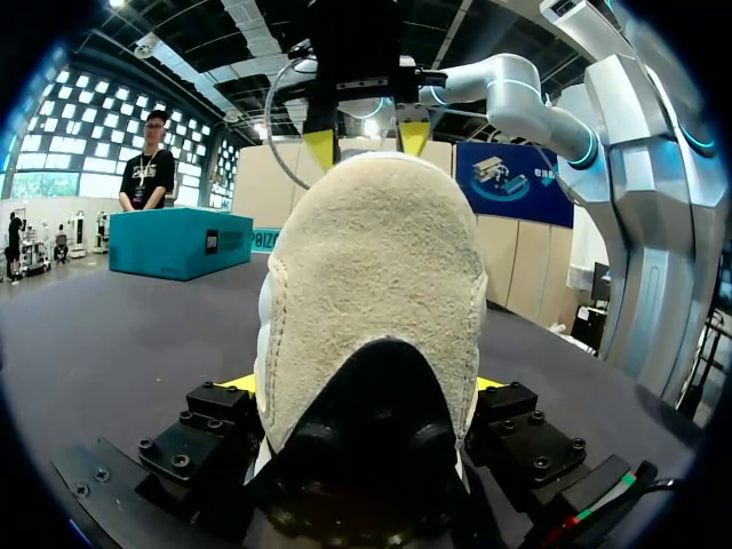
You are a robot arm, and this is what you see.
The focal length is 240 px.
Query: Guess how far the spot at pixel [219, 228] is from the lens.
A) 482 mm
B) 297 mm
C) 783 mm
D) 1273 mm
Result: A)
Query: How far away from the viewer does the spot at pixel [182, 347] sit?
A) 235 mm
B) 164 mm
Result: B)
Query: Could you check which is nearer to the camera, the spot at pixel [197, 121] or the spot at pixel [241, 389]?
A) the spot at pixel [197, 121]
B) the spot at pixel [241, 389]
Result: B)
